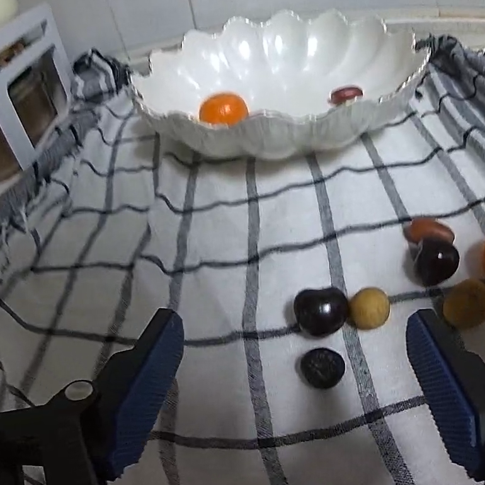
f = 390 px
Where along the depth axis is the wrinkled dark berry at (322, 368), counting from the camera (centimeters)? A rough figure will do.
around 18 cm

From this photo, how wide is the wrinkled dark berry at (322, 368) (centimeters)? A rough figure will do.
around 2 cm

